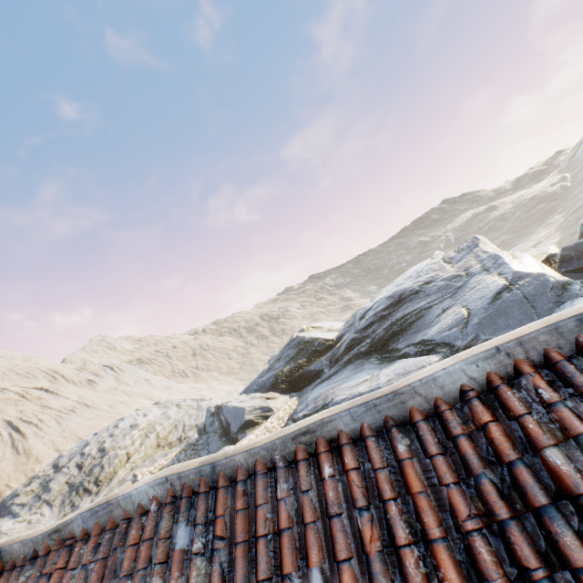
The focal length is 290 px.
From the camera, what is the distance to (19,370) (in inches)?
2687

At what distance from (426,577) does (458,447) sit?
683mm

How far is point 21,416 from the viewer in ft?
157

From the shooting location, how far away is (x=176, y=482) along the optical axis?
2.61m

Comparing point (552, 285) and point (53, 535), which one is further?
point (552, 285)

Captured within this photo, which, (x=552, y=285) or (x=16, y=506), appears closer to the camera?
(x=552, y=285)

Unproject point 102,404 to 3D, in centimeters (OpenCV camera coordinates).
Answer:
(-3822, 2293, 5894)

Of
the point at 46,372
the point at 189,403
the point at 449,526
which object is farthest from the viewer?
the point at 46,372

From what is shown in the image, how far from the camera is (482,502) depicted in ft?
5.31

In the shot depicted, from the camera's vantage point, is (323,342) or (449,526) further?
(323,342)

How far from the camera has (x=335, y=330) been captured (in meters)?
28.0

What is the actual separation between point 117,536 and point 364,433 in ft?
7.92

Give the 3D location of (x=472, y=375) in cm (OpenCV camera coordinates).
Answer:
(124, 58, 200)

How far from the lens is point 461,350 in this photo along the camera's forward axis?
11867mm

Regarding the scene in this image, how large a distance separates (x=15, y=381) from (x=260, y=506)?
8794cm

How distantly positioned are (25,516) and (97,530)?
89.7ft

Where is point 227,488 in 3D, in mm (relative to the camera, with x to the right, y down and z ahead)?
(-528, 1623, 2398)

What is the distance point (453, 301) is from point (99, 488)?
26403mm

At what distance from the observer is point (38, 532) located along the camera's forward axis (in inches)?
123

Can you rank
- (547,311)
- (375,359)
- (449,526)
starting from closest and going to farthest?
(449,526) < (547,311) < (375,359)

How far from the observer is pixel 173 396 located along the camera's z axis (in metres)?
75.9

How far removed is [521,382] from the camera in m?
1.87

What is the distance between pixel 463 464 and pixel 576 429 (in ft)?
2.00
